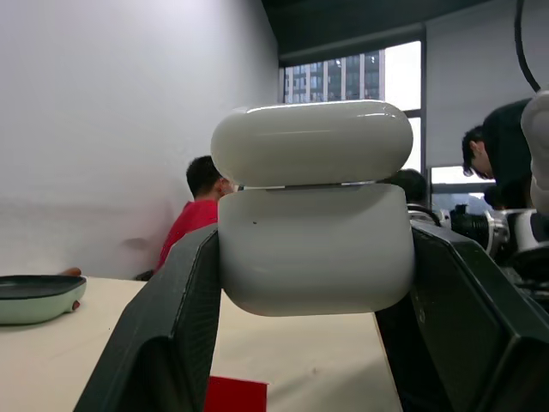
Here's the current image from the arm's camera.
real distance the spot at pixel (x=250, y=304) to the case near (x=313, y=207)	30 millimetres
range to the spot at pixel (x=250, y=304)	89 millimetres
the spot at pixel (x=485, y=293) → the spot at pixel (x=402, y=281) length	25 millimetres
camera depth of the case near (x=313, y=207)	89 millimetres
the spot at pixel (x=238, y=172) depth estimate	87 millimetres
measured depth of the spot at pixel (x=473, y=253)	72 millimetres
